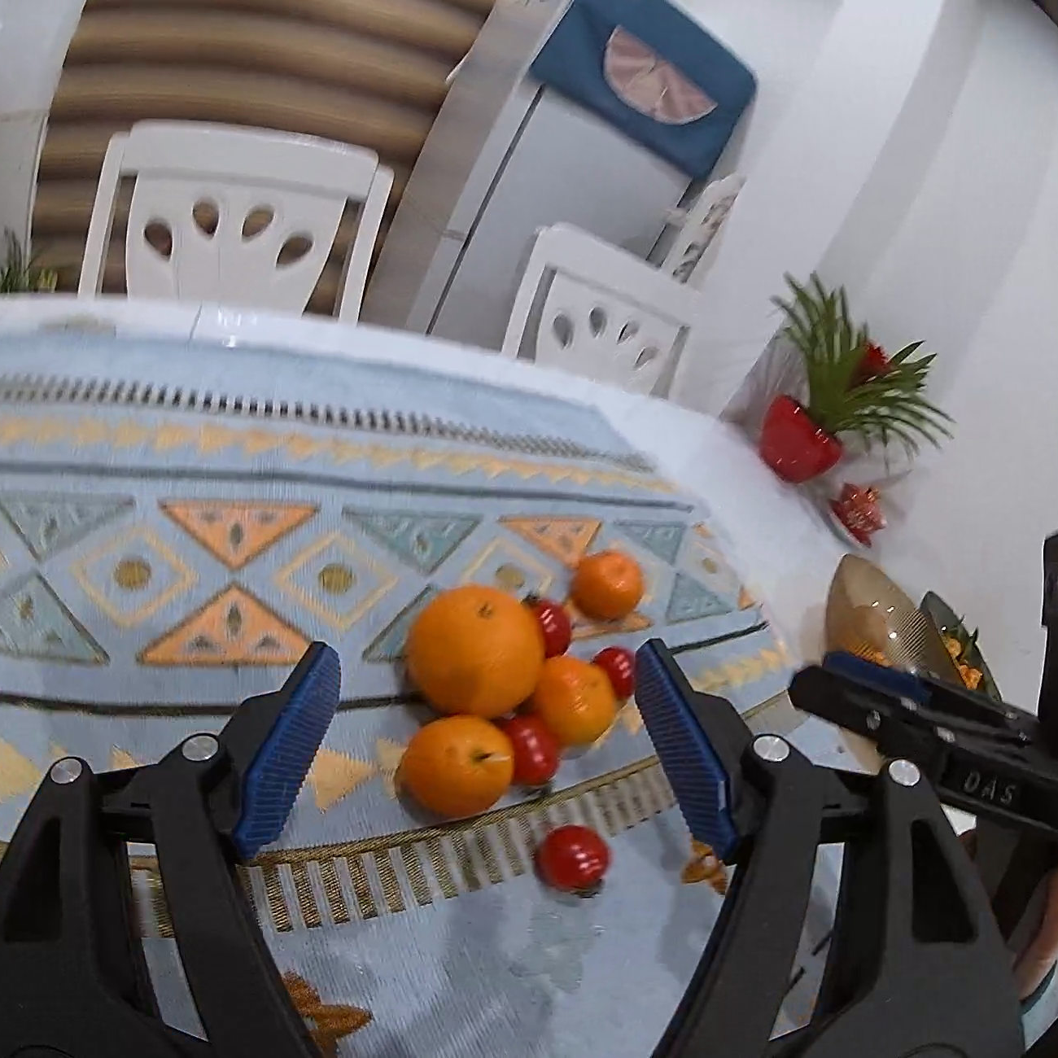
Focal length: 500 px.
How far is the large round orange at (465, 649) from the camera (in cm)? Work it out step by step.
Real span: about 5.7 cm
Edges: (407, 641), (542, 660)
Span in pixels = sqrt((542 - 407)^2 + (660 - 641)^2) = 136 px
Depth = focal length * real span / span in pixels = 500 * 5.7 / 136 = 21.0 cm
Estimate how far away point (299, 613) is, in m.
0.22
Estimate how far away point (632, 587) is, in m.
0.29
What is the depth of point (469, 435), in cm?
38.4
